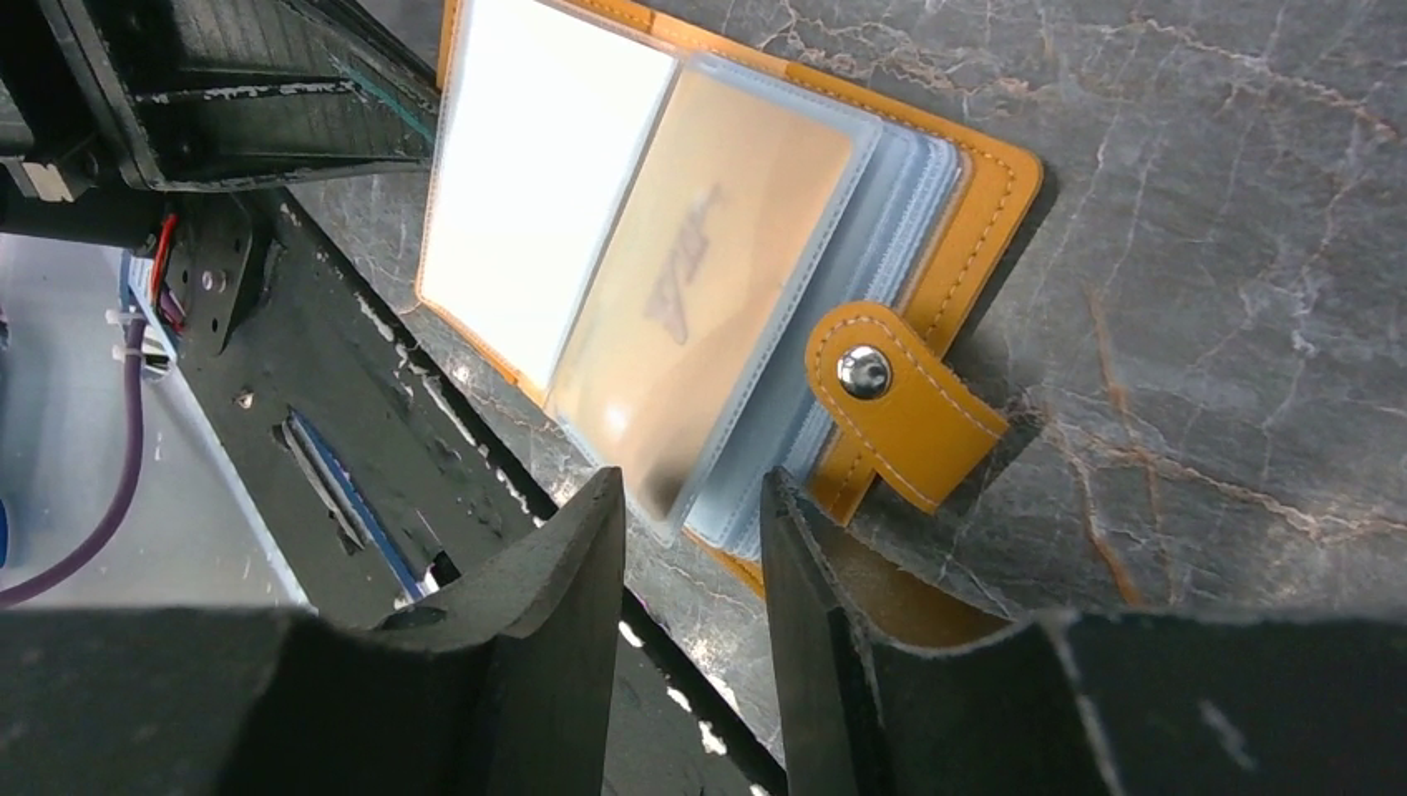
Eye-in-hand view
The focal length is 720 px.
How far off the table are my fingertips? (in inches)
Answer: 0.7 inches
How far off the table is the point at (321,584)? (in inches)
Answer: 0.0 inches
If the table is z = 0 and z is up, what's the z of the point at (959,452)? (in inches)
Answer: 0.8 inches
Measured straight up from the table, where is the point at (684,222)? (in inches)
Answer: 0.6 inches
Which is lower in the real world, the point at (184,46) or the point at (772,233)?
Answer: the point at (772,233)
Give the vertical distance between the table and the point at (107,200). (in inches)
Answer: 1.4 inches
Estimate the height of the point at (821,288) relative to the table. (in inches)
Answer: 0.6 inches
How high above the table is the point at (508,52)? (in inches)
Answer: 0.7 inches
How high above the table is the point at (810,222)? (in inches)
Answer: 0.8 inches
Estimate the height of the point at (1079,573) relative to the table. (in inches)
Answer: 0.0 inches
